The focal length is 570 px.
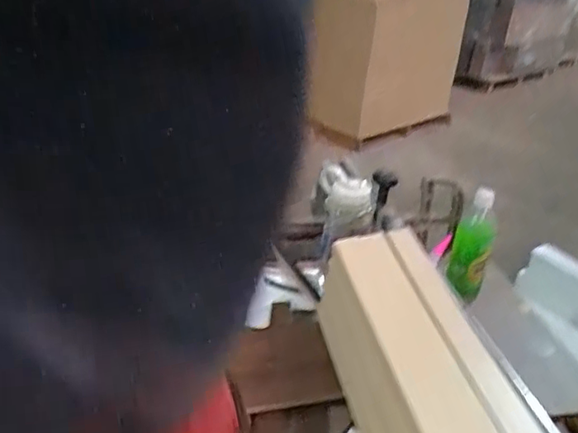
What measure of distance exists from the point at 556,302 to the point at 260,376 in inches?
52.66

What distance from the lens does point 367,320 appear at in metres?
0.839

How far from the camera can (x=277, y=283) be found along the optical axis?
3.419ft

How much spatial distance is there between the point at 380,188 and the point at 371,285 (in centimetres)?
20.0

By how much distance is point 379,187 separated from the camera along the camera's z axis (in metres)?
0.979

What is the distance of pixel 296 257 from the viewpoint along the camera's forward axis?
3.716 feet

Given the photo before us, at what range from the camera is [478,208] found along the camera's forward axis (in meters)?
0.953

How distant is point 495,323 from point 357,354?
328mm

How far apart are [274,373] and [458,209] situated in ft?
1.392

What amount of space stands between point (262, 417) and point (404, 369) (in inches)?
8.26

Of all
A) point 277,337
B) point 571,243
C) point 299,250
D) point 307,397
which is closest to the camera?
point 307,397

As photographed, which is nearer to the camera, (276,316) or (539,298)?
(276,316)

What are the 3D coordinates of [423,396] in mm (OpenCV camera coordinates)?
(190, 255, 814)

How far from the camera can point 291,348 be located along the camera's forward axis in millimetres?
894

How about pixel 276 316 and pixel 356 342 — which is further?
pixel 276 316

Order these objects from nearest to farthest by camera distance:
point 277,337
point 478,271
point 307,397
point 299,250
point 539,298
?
point 307,397, point 277,337, point 478,271, point 299,250, point 539,298

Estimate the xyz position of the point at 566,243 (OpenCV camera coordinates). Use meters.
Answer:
(1.002, 0.097, 2.071)

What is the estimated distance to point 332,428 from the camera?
2.536 feet

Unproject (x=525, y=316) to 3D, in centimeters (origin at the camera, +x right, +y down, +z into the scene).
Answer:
(41.3, 17.4, 100.4)

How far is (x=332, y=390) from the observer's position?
821mm

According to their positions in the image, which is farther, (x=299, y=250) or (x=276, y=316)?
(x=299, y=250)

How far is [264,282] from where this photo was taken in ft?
3.408

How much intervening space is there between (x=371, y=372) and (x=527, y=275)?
4.330 feet
